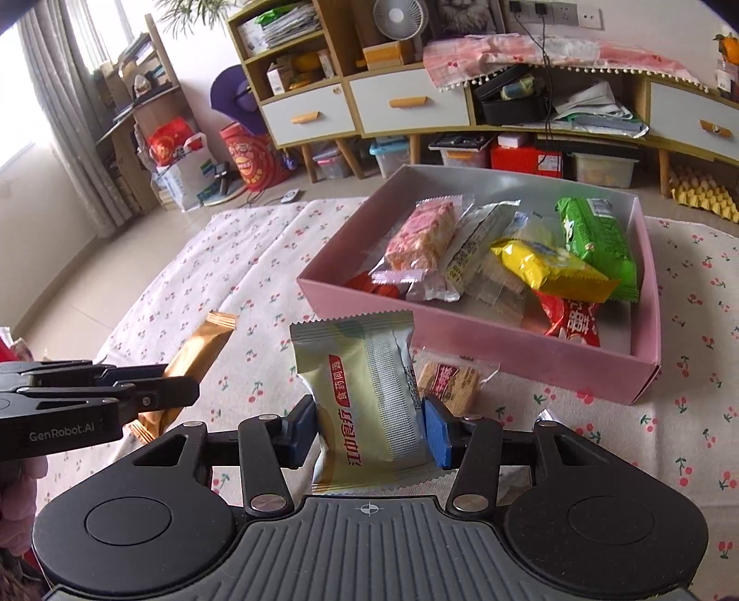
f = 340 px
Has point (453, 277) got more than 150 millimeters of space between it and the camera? yep
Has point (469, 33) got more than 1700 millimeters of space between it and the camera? nope
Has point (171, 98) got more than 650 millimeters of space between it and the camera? yep
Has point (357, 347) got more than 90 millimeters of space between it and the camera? yep
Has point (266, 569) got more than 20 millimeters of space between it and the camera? yep
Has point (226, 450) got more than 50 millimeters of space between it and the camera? yep
